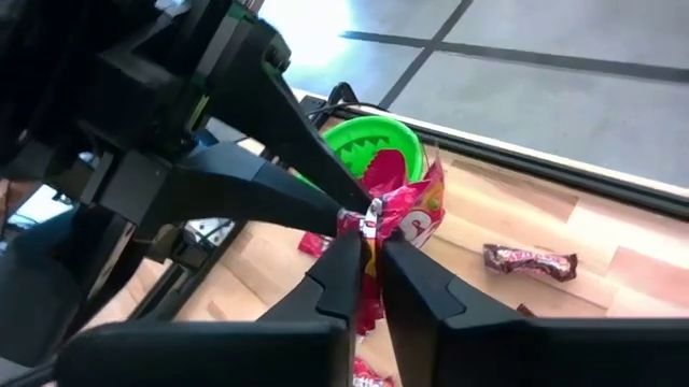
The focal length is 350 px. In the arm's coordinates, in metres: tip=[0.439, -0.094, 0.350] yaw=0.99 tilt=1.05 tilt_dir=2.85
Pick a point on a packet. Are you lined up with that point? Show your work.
Packet: pixel (415, 210)
Where the gripper would land if lowered straight down: (501, 386)
Error right in the image ≈ 0.013 m (measured parallel to the ground, though from here the point appears left of the landing spot)
Error up in the image ≈ 0.013 m
Image right, in the arm's axes = (cos(yaw), sin(yaw)) = (cos(0.99), sin(0.99)) = (0.549, 0.836)
Image up, in the arm's axes = (-sin(yaw), cos(yaw)) = (-0.836, 0.549)
Move = error right · image right + error up · image up = 0.013 · (0.549, 0.836) + 0.013 · (-0.836, 0.549) = (-0.004, 0.018) m
Target = tip + move = (0.439, -0.094) + (-0.004, 0.018) = (0.435, -0.076) m
Length of the move = √((-0.004)² + 0.018²) = 0.018 m
Lined up (within 0.02 m)? 0.018 < 0.02, so yes
